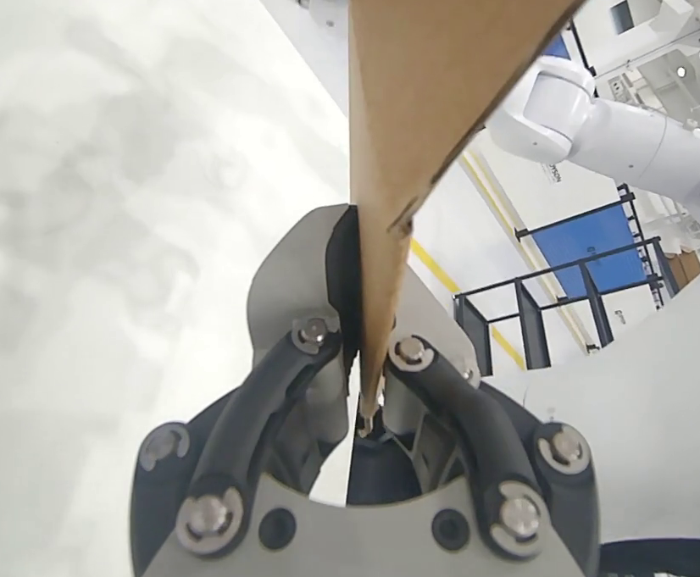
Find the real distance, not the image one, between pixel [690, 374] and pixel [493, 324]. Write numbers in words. two thousand four hundred fifteen millimetres
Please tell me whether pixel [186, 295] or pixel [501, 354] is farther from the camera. pixel [501, 354]
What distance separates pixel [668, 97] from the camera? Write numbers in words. four thousand four hundred thirty-seven millimetres
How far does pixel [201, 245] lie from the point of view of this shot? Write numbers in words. three hundred eighty-five millimetres
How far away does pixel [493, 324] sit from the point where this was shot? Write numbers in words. two thousand six hundred ninety-two millimetres
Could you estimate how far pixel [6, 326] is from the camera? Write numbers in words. two hundred fifty millimetres
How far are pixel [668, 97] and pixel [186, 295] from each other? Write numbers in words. six thousand two hundred seven millimetres
